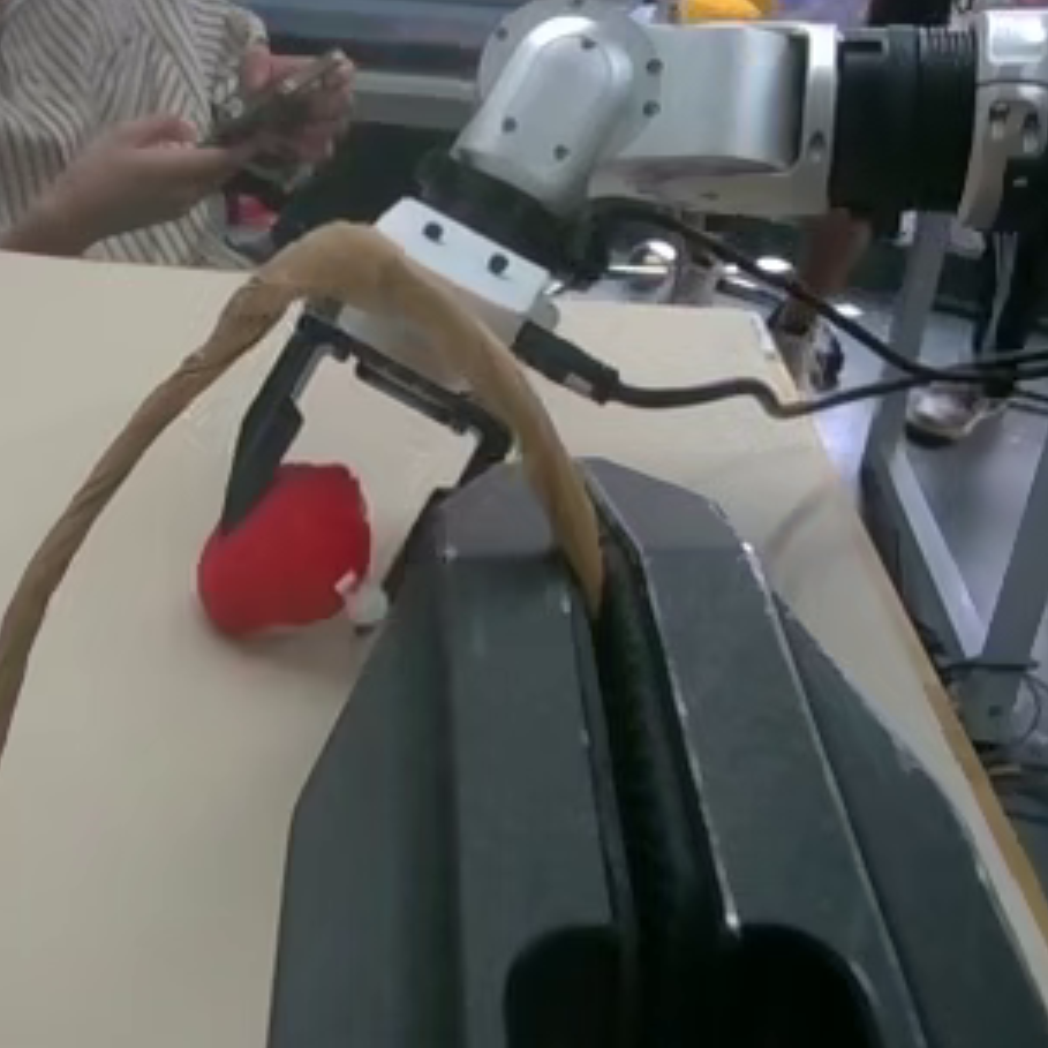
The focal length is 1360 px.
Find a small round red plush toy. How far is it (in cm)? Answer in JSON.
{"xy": [292, 562], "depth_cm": 43.0}
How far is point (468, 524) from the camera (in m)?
0.082
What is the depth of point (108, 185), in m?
0.921
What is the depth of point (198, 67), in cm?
104.5
